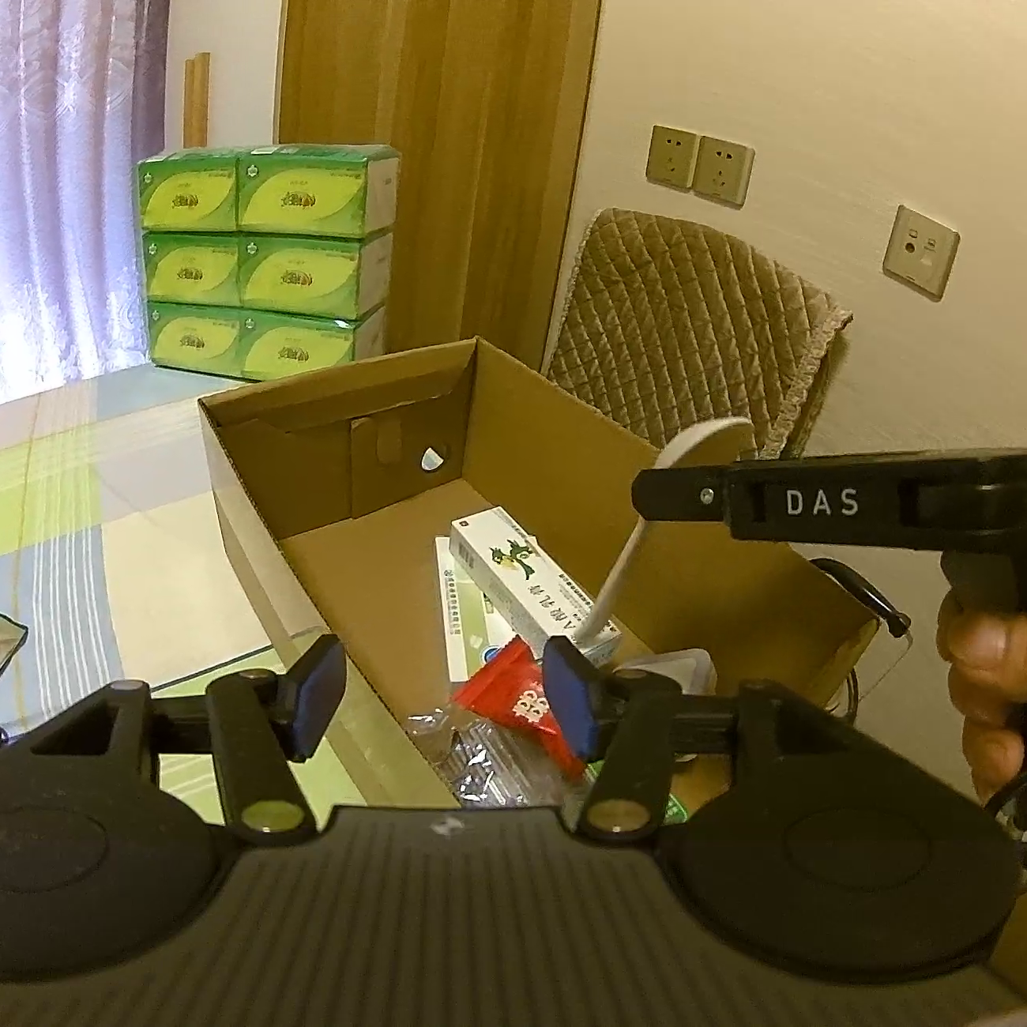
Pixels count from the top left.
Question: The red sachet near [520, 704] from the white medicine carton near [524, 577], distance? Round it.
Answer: 0.10 m.

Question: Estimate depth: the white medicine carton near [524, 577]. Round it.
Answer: 0.34 m.

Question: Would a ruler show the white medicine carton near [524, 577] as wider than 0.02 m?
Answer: Yes.

